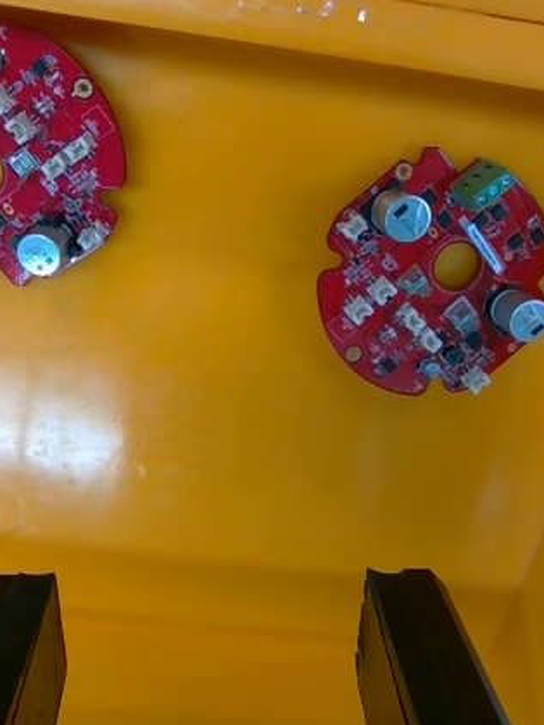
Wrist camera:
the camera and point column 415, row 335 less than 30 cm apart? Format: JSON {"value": true}
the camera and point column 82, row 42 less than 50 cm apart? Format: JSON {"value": true}
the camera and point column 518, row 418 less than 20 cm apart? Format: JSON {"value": false}
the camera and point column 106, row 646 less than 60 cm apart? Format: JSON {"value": true}
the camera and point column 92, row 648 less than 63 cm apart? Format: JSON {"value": true}
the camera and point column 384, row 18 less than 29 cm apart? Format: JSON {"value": true}
